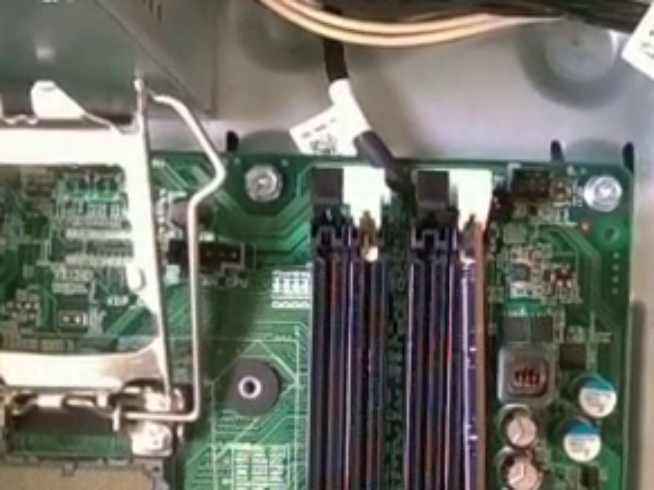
**I'd like to know the distance between point (351, 106) and point (75, 389). (Unit: mm)**
Approx. 83 millimetres.

**Any idea how far the green motherboard near (250, 468) is from point (79, 356) (mm)?**
Approx. 42 millimetres.

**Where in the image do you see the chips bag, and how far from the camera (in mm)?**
No chips bag visible.

